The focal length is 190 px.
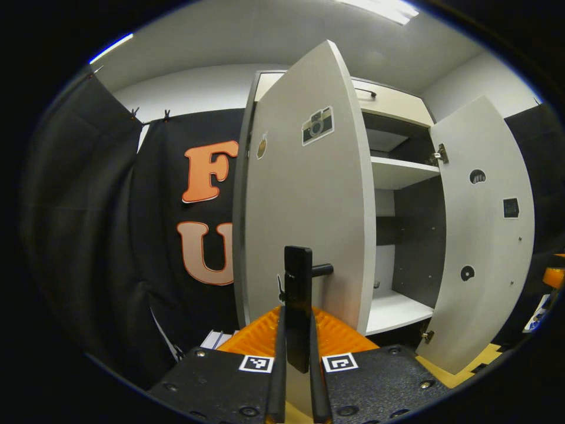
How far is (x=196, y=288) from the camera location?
2.483ft

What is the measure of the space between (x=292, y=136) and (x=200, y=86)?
158.9 centimetres

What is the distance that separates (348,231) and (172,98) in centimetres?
179.4

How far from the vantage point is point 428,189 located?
1.404 feet

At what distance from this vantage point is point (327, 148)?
158 mm

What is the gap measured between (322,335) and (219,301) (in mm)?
846

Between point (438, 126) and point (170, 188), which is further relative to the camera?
point (170, 188)

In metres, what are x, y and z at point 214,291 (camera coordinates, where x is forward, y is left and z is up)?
(0.760, 0.320, -0.414)

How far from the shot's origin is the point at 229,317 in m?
0.764

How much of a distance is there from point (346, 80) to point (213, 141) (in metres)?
0.795

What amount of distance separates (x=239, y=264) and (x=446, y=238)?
0.493 meters

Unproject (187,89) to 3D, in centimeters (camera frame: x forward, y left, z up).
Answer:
(112.8, 83.9, 119.2)

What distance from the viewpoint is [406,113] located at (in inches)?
14.80

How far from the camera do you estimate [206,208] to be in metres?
0.770

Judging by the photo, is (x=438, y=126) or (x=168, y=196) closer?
(x=438, y=126)

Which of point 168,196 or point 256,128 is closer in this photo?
point 256,128

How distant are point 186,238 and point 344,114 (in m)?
0.815

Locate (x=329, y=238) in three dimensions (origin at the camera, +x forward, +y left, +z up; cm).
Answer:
(14.8, -3.8, -2.4)

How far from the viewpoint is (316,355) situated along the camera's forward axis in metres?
0.064

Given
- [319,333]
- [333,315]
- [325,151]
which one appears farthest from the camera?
[325,151]

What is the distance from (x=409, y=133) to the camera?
44.0 centimetres

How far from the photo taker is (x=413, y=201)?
1.680 ft

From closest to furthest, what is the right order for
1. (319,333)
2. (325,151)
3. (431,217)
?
(319,333) < (325,151) < (431,217)
